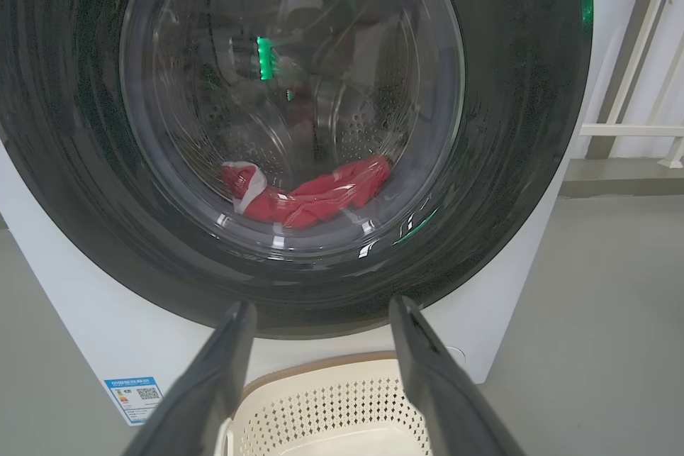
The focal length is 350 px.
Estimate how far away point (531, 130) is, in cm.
30.4
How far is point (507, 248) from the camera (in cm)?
42.2
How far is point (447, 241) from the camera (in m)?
0.355
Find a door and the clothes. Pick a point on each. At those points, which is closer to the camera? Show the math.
Door: at (57, 141), depth ≈ 26.9 cm
Clothes: at (305, 198), depth ≈ 43.7 cm
Comparison: 26.9 < 43.7
Closer: door
